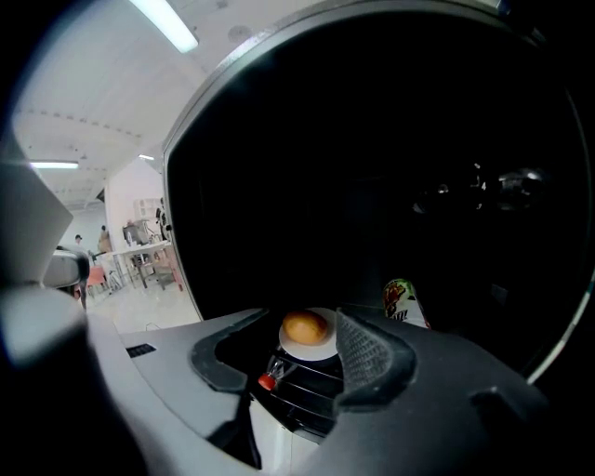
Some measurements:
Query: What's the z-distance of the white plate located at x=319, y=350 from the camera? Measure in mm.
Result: About 250 mm.
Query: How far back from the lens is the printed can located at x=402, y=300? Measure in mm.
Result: About 250 mm.
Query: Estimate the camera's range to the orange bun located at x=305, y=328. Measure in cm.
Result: About 25.3 cm.
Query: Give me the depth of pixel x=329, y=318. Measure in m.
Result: About 0.340 m.
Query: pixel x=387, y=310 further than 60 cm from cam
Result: No.
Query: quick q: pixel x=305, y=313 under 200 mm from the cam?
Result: No.
